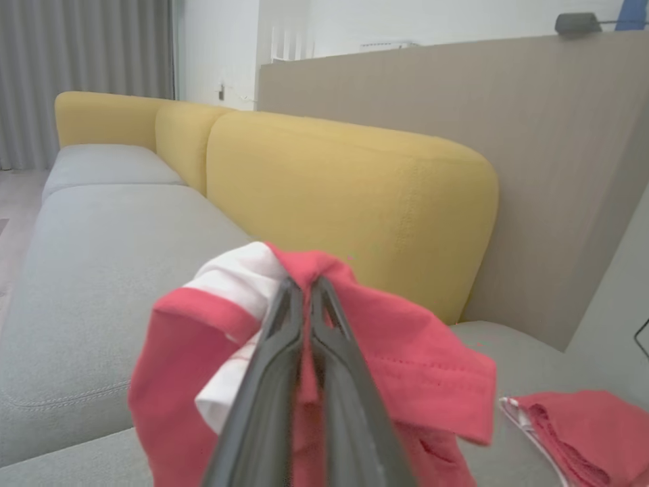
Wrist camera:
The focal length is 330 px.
<question>what depth is the wood-toned panel at (479, 115) at
(in inches)</question>
<answer>about 30.8 inches</answer>
<question>What's the camera depth reading for the surface at (172, 224), in inches?</question>
<answer>about 36.1 inches</answer>
<question>Report the depth value at the surface at (571, 157). (in inches)</question>
<answer>about 25.4 inches</answer>
<question>At what distance from the camera does the surface at (615, 144) appear, in inches?</question>
<answer>about 23.3 inches</answer>
